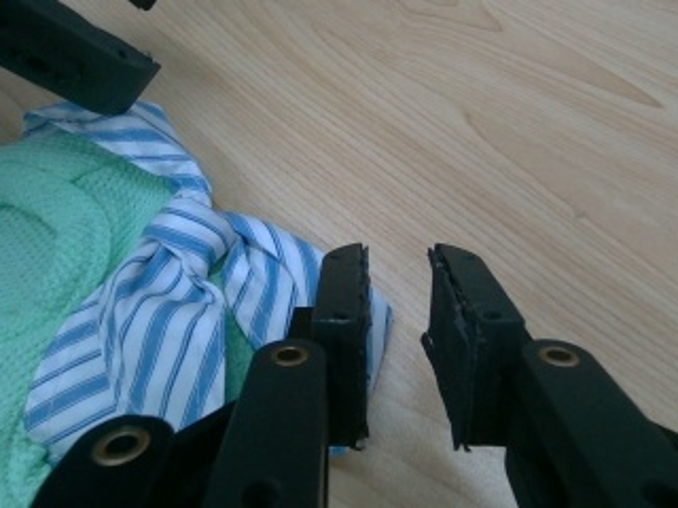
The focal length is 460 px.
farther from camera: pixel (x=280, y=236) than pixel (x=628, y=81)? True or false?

false

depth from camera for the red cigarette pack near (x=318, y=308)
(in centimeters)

no red cigarette pack visible

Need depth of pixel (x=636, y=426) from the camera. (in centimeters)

around 5.5cm

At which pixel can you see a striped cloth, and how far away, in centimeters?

(x=166, y=307), 13.0cm

